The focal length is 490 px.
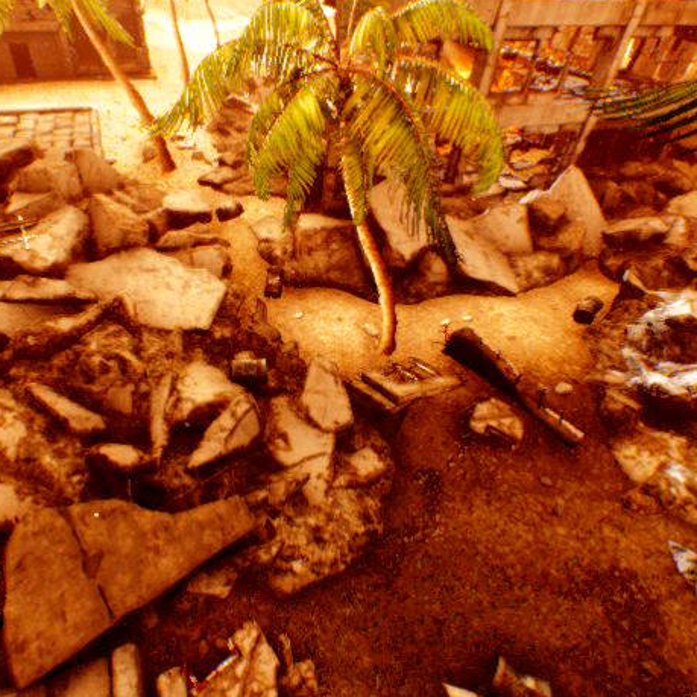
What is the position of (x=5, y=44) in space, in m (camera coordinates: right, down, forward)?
(-20.58, -18.22, 25.71)

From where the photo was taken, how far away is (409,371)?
40.6ft

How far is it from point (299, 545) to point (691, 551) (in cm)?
712

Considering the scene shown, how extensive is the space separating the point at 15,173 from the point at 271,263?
334 inches

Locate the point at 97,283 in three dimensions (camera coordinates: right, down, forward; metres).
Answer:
(-6.57, -1.72, 11.94)

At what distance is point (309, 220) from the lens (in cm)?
1561

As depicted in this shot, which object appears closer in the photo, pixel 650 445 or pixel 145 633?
pixel 145 633

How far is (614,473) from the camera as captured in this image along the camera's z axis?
11551mm

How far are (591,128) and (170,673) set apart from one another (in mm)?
20125

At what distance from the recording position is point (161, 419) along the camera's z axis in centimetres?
910

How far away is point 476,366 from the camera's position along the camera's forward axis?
12.4m

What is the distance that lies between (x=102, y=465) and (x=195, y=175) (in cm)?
1375

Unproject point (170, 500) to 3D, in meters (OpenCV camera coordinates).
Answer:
(-3.03, 2.53, 8.13)

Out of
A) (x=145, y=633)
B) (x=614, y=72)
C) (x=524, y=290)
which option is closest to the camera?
(x=145, y=633)

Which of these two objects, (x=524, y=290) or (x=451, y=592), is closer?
(x=451, y=592)

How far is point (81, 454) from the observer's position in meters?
8.83

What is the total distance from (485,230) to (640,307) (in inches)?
194

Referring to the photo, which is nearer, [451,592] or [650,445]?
[451,592]

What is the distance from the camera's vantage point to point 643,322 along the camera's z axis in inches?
546

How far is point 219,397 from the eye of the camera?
981 centimetres

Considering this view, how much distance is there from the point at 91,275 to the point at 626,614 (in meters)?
13.5

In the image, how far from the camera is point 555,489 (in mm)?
11039

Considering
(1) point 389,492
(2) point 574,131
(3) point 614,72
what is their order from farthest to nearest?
(2) point 574,131 > (3) point 614,72 > (1) point 389,492
